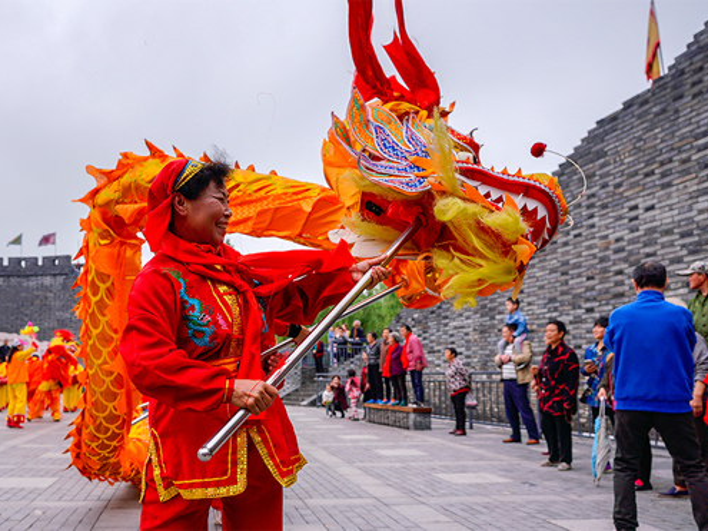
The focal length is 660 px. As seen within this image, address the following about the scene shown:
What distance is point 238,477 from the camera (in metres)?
2.01

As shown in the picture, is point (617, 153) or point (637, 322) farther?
point (617, 153)

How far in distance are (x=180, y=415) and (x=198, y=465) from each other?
0.16 m

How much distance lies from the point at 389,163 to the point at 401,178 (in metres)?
0.10

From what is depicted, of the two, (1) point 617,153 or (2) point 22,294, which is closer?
(1) point 617,153

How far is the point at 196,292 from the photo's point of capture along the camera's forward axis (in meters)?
2.16

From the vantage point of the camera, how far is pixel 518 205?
287 cm

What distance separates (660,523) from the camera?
475 cm

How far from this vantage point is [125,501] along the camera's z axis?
5.60 metres

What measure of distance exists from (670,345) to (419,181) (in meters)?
2.18

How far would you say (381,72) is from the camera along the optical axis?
3.31m

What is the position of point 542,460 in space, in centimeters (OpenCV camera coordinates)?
(233, 240, 817)

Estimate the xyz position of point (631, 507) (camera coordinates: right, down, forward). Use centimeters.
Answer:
(160, 139, 381)

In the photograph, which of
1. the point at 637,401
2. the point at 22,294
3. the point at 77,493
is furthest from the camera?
the point at 22,294

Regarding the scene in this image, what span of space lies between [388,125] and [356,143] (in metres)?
0.19

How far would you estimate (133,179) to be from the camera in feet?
14.4

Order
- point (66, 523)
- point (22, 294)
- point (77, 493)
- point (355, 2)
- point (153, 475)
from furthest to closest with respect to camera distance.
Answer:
1. point (22, 294)
2. point (77, 493)
3. point (66, 523)
4. point (355, 2)
5. point (153, 475)

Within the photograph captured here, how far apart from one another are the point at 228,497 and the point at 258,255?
90 centimetres

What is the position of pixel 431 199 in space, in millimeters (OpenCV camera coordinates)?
(325, -277, 2791)

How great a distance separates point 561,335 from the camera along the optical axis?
7.56 m

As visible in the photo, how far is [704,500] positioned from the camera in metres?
3.65

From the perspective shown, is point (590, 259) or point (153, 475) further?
point (590, 259)

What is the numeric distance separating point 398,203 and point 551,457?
574cm
